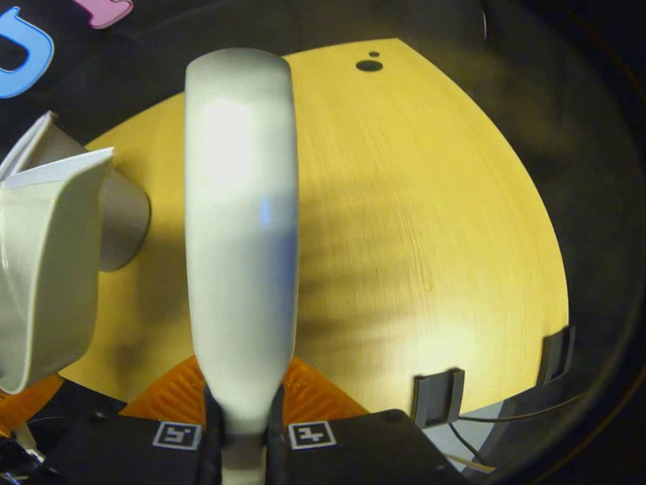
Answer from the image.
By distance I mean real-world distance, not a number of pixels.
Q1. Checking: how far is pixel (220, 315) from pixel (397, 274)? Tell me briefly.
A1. Close to 0.258m.

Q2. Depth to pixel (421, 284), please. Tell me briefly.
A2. Depth: 0.298m.

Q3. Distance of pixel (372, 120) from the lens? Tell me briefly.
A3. Its depth is about 0.398m.

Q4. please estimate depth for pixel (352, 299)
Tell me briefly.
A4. Close to 0.304m.

